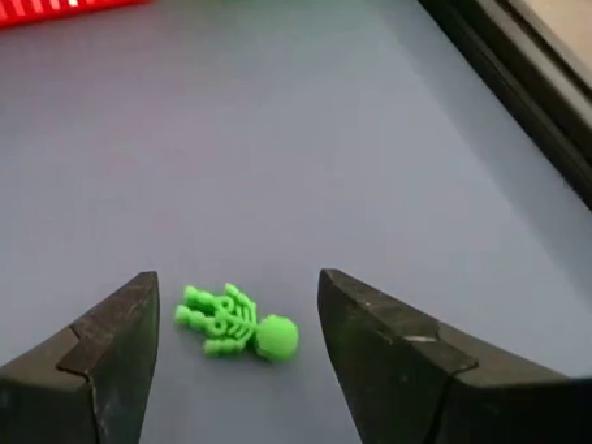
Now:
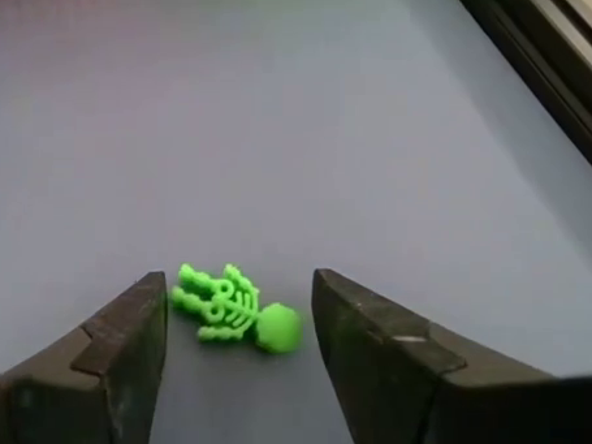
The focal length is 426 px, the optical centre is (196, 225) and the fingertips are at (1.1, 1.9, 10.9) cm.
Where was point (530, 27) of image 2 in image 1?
[510, 62]
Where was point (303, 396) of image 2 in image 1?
[302, 401]
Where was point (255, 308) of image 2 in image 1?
[254, 320]
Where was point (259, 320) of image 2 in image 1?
[258, 331]
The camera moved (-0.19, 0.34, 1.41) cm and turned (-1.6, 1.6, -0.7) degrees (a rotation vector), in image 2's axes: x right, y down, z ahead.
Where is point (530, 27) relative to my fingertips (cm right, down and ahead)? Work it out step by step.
Same point in image 1: (510, 62)
Lens distortion: small
With the camera's turn undone = (510, 62) rotated by (1.6, -1.6, 0.7) degrees = (497, 55)
Shift in x = 497 - 530 = -33 px
Pixels from centre = 497 - 196 = 301 px
Depth = (focal length × move right - pixels from centre × move ahead) / shift = (426 × (-0.19) - 301 × 1.41) / (-33) = (-80.94 - 424.41) / (-33) = -505.35 / (-33) = 15.3 cm
Right of the camera ≈ 12.2 cm
Down from the camera ≈ -7.2 cm
Offset = (right, down, depth) - fingertips = (12.2, -7.2, 15.3) - (1.1, 1.9, 10.9) = (11.1, -9.1, 4.4) cm
Would closing now pinch that exact spot? no
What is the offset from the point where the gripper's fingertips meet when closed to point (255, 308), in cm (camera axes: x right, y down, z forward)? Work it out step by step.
Same point in image 1: (254, 320)
Lens distortion: small
With the camera's turn undone = (254, 320) rotated by (1.6, -1.6, 0.7) degrees = (241, 308)
Shift in x = 241 - 255 = -14 px
Pixels from centre = 241 - 196 = 45 px
Depth = (focal length × move right - pixels from centre × move ahead) / shift = (426 × (-0.19) - 45 × 1.41) / (-14) = (-80.94 - 63.45) / (-14) = -144.39 / (-14) = 10.3 cm
Right of the camera = (x - centre x) × depth / focal length = (255 - 196) × 10.3 / 426 = 1.4 cm
Down from the camera = (y - centre y) × depth / focal length = (308 - 225) × 10.3 / 426 = 2.0 cm
Offset = (right, down, depth) - fingertips = (1.4, 2.0, 10.3) - (1.1, 1.9, 10.9) = (0.3, 0.1, -0.6) cm
Would closing now pinch that exact spot? yes
